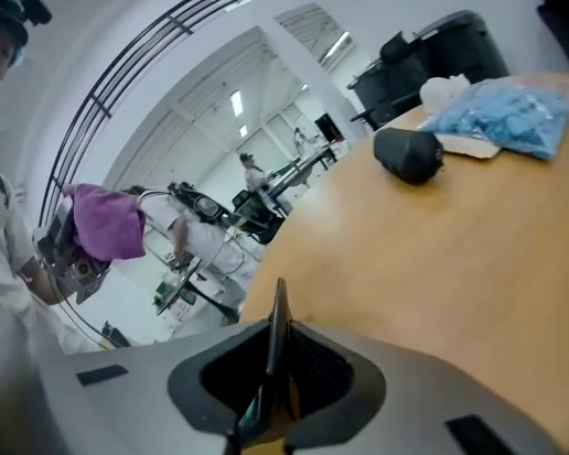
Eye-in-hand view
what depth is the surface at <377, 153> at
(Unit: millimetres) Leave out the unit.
258
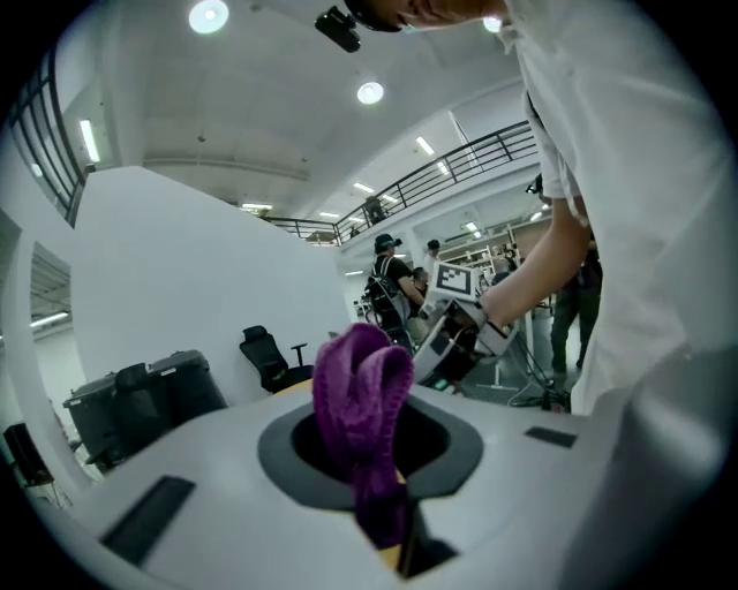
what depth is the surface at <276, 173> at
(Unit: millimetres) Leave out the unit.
4679
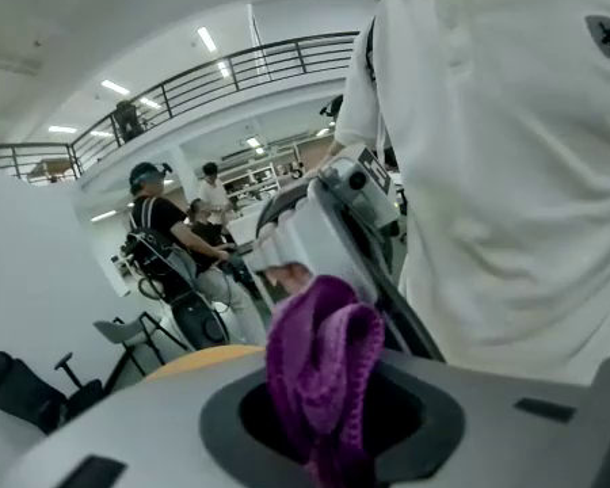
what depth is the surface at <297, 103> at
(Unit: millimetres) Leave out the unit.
3306
